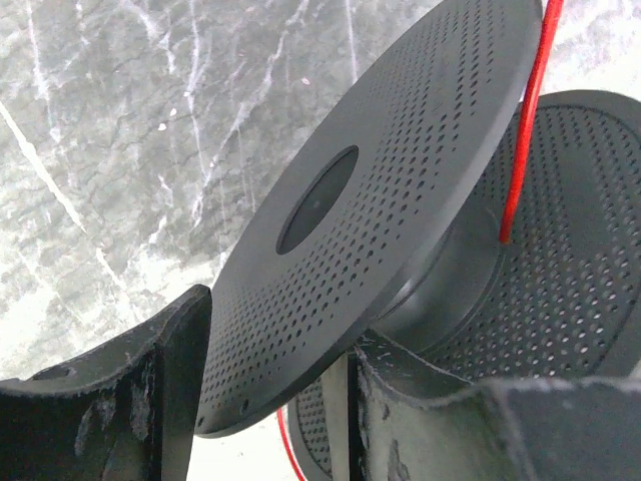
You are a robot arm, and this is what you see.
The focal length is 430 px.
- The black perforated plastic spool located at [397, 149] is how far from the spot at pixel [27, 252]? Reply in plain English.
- Approximately 215 mm.
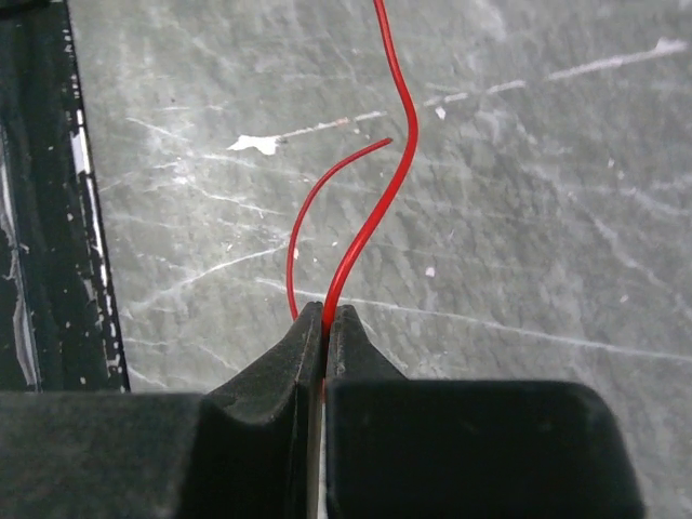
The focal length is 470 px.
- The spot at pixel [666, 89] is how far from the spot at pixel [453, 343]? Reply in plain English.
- Approximately 231 mm.
